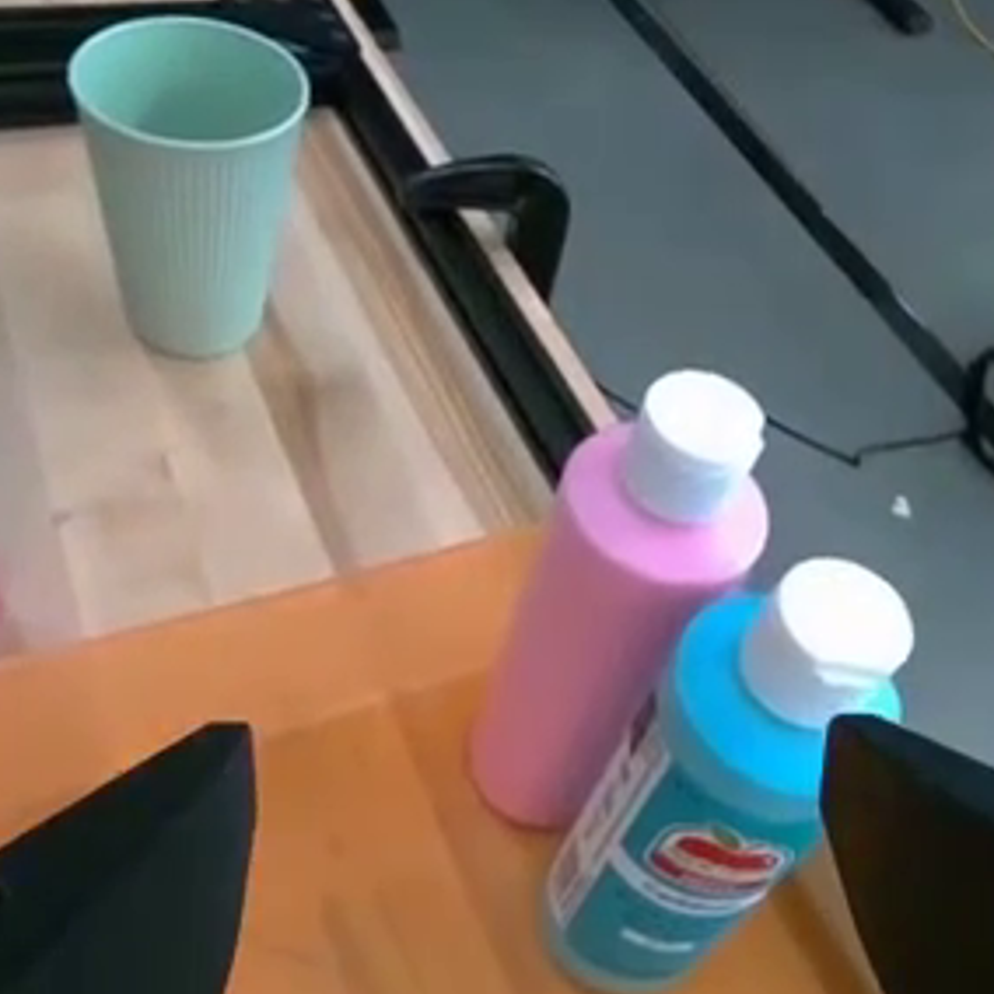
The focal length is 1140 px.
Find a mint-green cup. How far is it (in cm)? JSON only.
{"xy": [187, 85], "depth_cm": 42.2}
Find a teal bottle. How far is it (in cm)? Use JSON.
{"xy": [698, 824], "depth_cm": 24.3}
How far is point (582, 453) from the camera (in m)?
0.268
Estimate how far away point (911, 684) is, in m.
1.517
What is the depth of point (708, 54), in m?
2.480
